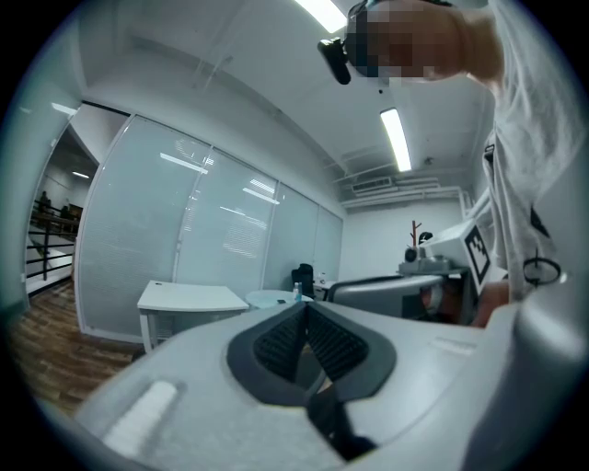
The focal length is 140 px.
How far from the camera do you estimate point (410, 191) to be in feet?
8.486

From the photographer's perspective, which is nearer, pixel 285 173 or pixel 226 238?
pixel 226 238

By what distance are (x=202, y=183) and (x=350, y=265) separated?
382.5 cm

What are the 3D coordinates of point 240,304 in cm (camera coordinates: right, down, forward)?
(-54.3, 66.2, 118.0)

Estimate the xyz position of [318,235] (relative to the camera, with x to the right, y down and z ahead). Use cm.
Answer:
(48.2, 1.5, 318.0)

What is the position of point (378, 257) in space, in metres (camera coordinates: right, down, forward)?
(2.137, 0.604, 3.360)

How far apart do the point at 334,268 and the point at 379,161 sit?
9.560ft

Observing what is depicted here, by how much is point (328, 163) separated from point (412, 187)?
2.202 meters

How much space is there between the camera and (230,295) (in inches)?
53.20

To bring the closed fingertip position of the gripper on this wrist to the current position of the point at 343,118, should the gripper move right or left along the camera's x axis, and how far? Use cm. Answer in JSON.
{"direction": "right", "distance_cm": 79.9}

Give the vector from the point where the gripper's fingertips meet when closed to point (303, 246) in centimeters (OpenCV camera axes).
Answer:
(9.9, 18.7, 272.5)

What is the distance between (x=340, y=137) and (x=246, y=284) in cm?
320.2

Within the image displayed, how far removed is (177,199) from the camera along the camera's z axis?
4.179 ft

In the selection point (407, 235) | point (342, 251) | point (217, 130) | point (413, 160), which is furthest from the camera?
point (342, 251)

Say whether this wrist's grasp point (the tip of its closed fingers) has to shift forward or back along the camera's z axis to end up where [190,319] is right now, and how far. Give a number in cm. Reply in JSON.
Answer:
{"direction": "forward", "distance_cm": 73.0}

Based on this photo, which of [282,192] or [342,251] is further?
[342,251]

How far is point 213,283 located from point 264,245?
0.947m

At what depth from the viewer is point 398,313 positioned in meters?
0.082

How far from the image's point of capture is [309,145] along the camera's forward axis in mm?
2983

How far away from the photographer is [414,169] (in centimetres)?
246.8

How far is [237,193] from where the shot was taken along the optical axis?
1867 millimetres

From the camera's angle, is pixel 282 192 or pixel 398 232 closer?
pixel 282 192

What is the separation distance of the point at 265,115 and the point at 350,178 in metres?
2.679

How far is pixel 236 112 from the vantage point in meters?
1.750

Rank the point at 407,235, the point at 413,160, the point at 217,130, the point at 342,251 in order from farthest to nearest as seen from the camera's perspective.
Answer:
the point at 342,251 > the point at 407,235 > the point at 413,160 > the point at 217,130

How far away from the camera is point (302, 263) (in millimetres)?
2727

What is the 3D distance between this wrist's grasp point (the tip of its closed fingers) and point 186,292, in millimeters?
1551
